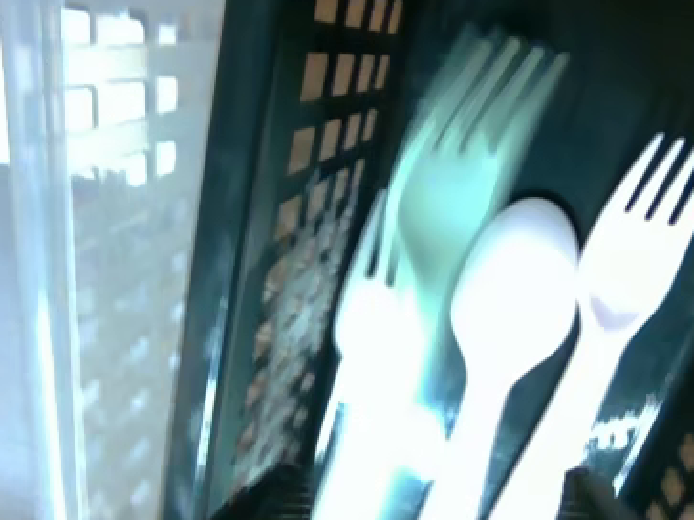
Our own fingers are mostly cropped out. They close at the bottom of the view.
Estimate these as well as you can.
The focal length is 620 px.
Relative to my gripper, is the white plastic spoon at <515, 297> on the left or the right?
Right.
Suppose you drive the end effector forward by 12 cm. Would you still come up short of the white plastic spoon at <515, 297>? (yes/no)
No.
